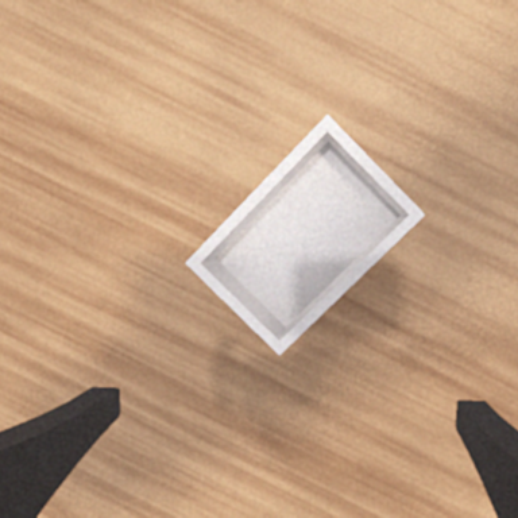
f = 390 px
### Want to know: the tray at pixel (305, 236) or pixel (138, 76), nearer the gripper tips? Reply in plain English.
For the tray versus pixel (138, 76), the item nearer the tool tip is the tray.

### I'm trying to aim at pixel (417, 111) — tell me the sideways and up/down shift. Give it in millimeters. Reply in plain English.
To line the gripper up with pixel (417, 111), it should move 54 mm right and 98 mm up.

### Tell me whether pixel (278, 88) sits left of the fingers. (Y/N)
Y

